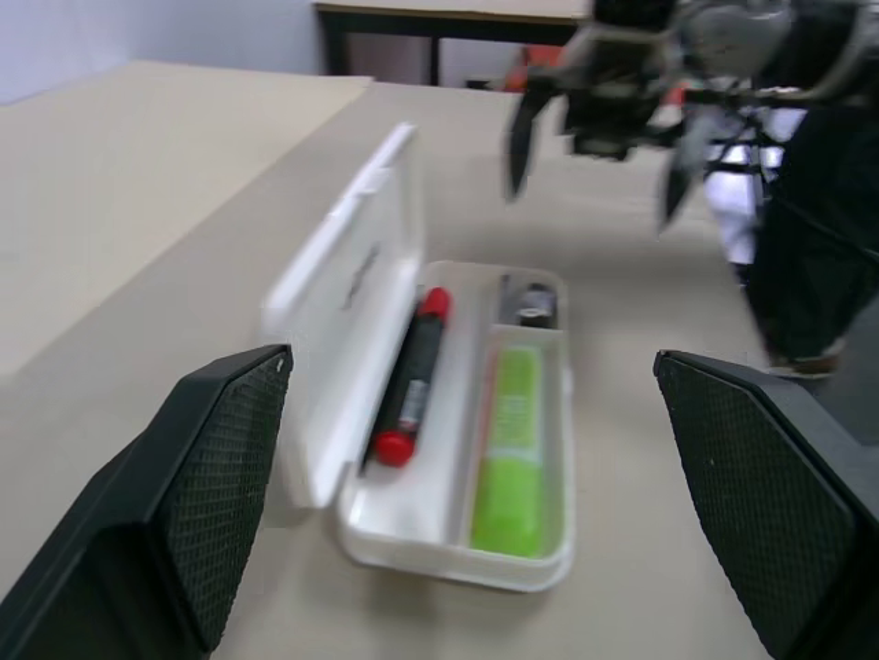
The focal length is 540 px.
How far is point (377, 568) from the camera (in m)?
0.21
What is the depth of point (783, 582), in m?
0.07
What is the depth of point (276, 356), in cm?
9.8
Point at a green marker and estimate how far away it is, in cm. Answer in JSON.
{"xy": [508, 512], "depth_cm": 20.7}
